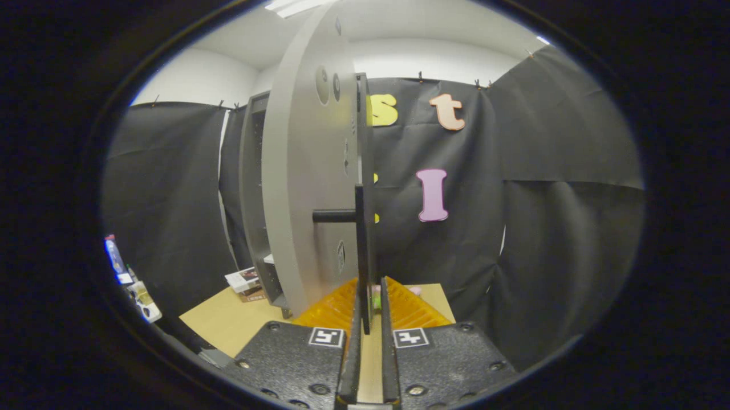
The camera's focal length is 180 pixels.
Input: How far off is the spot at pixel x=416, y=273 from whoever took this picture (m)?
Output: The camera is 0.943 m from the spot at pixel x=416, y=273.
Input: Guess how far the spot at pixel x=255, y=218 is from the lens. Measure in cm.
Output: The depth is 54.0 cm.
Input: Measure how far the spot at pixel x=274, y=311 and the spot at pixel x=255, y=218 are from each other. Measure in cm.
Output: I get 54.4 cm.
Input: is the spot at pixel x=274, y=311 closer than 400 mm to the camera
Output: no
